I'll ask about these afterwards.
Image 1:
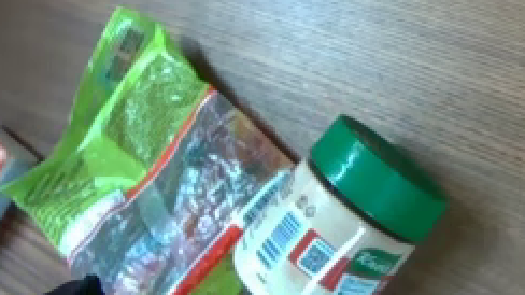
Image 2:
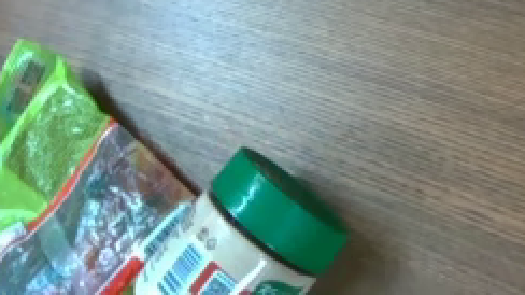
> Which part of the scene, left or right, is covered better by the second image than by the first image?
right
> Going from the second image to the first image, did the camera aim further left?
yes
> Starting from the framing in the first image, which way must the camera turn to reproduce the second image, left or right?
right
